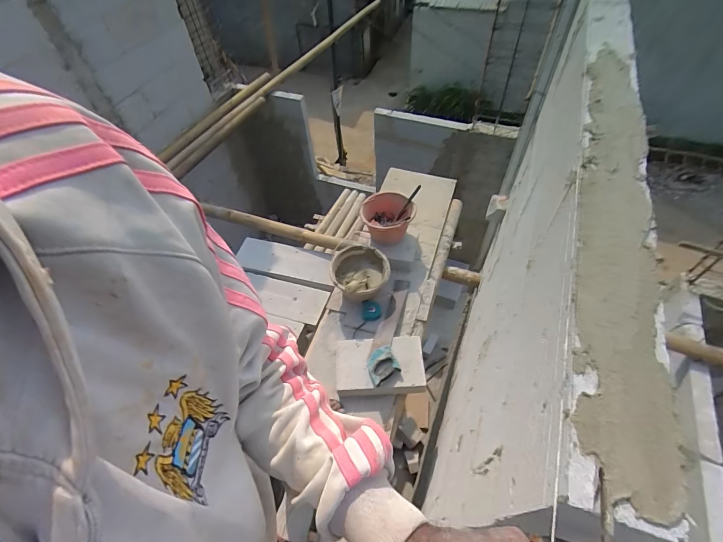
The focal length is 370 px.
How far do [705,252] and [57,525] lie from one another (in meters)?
2.348

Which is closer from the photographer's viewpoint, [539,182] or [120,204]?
[120,204]

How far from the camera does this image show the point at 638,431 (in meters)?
0.268

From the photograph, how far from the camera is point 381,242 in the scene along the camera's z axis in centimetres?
180.1

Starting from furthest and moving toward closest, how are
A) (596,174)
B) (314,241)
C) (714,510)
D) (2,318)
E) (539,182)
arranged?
(314,241), (714,510), (539,182), (596,174), (2,318)

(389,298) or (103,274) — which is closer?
(103,274)

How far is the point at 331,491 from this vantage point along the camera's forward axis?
10.88 inches

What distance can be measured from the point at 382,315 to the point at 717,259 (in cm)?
160.7

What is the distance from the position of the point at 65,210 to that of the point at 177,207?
5.7cm

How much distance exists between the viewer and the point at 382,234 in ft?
5.861

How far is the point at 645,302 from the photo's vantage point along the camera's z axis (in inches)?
13.17

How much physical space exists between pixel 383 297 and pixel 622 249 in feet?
4.096

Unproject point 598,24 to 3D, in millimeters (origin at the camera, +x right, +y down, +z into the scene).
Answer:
(490, -511, 758)

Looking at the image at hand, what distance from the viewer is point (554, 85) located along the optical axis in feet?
3.537

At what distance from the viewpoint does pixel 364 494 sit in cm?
27.9

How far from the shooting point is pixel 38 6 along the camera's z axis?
1737 mm

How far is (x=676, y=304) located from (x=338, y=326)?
163.7cm

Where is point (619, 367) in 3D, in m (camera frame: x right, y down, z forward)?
(0.210, 0.079, 0.299)

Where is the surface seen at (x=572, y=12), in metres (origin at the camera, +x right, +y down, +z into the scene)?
(0.611, -0.751, 1.064)

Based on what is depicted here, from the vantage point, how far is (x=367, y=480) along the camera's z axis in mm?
287

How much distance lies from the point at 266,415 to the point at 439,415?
1.590 metres

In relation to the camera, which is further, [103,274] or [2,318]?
[103,274]

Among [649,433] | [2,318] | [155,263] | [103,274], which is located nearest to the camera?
[2,318]
